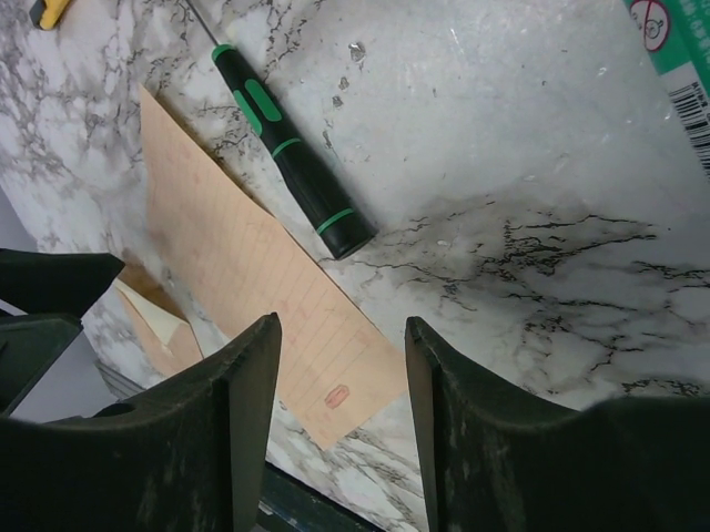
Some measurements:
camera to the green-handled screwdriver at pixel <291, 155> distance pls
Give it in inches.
6.5
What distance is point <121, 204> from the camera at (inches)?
13.5
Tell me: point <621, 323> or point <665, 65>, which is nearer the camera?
point <665, 65>
